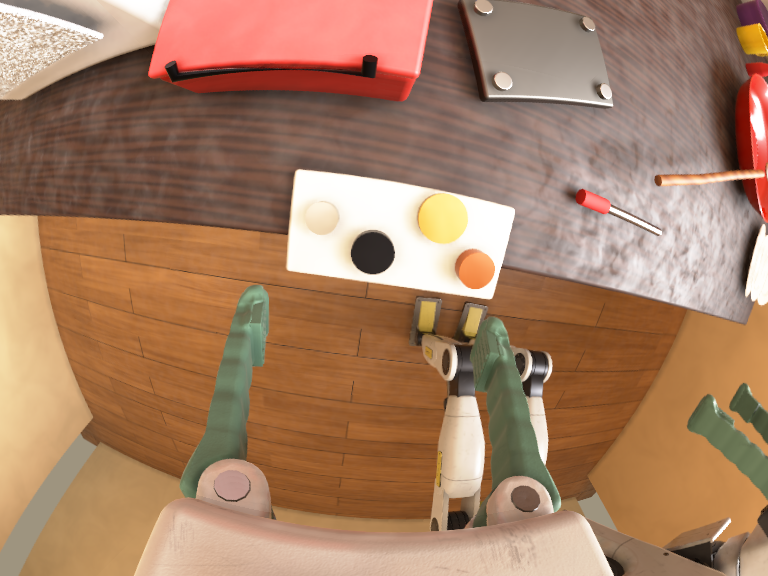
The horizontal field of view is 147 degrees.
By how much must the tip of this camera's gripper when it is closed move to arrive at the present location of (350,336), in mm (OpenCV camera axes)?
(-135, 182, 1066)

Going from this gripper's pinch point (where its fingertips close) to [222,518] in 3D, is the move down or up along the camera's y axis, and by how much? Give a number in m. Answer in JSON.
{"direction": "down", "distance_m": 0.021}

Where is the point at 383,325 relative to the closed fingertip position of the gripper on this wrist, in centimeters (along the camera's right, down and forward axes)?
(0.4, 13.3, 105.2)

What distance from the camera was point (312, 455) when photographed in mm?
1529

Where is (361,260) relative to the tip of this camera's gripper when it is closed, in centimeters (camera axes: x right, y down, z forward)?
(-1.9, -5.2, 14.9)

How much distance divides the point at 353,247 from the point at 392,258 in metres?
0.04

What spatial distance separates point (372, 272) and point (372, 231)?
0.149 feet

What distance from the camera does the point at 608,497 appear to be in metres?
1.54

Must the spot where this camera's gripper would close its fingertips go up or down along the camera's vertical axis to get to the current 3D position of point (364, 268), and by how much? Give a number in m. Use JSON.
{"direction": "up", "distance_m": 0.044}

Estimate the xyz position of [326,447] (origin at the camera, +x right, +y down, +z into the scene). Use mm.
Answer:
(-324, 899, 1501)

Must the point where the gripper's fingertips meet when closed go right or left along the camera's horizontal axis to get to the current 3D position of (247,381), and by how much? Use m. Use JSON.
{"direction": "left", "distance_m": 0.048}

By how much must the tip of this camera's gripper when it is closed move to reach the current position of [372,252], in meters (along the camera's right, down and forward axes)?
(-0.007, -0.061, 0.146)

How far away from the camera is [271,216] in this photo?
327 millimetres

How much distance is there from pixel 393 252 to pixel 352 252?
4.4cm

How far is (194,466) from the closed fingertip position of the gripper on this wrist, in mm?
128

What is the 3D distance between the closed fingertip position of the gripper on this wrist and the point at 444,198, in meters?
0.19

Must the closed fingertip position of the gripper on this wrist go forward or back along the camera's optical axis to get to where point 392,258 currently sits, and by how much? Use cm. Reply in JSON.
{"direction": "forward", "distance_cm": 14.9}

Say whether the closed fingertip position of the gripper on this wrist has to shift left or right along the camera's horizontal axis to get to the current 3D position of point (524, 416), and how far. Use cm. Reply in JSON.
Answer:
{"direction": "right", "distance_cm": 6.0}

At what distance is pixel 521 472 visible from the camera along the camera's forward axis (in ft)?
0.24

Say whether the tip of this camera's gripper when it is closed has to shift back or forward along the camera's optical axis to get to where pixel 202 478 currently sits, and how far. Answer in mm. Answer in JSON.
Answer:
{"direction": "back", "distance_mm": 122}
